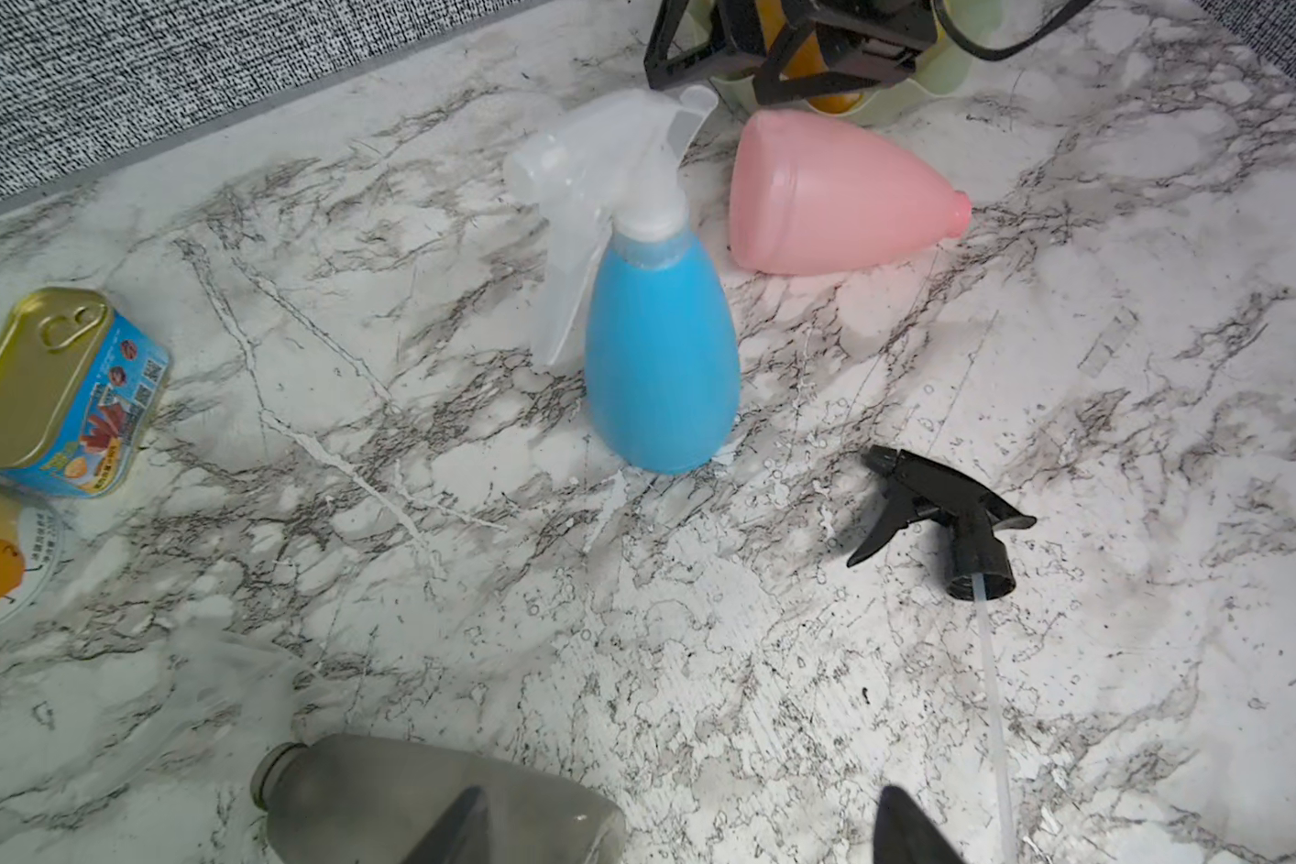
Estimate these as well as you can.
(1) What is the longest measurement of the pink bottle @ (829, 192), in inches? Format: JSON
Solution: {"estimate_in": 5.8}
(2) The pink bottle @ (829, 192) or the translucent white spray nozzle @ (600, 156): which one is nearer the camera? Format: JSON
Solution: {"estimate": "translucent white spray nozzle"}
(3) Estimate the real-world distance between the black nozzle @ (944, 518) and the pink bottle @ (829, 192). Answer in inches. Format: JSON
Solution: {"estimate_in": 7.0}
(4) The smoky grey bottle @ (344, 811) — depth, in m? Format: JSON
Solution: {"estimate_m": 0.225}
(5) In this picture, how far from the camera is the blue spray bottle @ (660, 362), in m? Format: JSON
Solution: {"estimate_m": 0.261}
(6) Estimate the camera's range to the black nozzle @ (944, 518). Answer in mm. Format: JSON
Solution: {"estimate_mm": 322}
